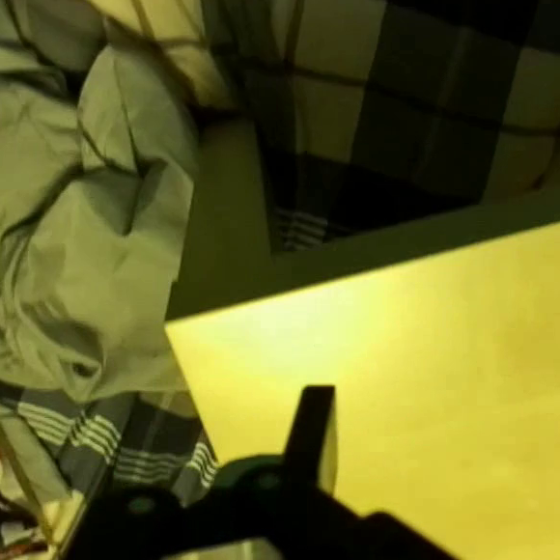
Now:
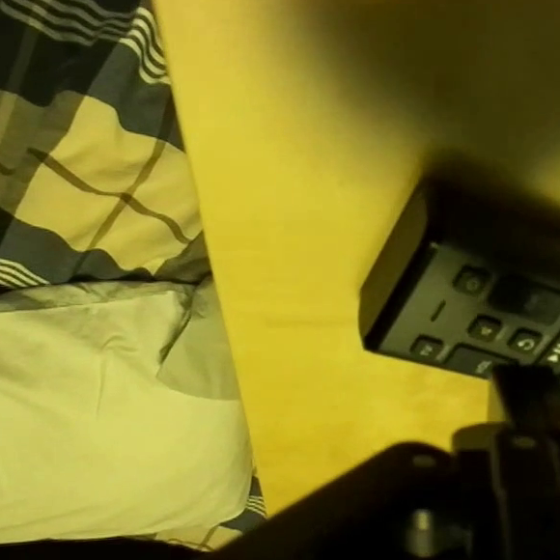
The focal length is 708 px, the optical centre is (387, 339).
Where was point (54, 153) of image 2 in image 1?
hidden
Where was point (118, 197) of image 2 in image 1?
hidden
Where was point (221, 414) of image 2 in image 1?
out of view
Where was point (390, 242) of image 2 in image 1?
out of view
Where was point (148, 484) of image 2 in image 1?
out of view
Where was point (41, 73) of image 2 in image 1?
hidden
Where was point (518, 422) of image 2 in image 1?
on the gripper
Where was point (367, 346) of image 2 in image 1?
out of view
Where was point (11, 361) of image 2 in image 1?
out of view
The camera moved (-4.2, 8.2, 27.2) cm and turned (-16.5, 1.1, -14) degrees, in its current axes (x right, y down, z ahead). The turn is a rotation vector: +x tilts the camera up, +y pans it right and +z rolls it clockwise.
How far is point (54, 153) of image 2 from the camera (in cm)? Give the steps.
Match in image 1: hidden, so can't triangulate
Depth by eye ≈ 63.4 cm
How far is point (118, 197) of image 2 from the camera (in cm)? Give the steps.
Match in image 1: hidden, so can't triangulate
Depth by eye ≈ 67.4 cm
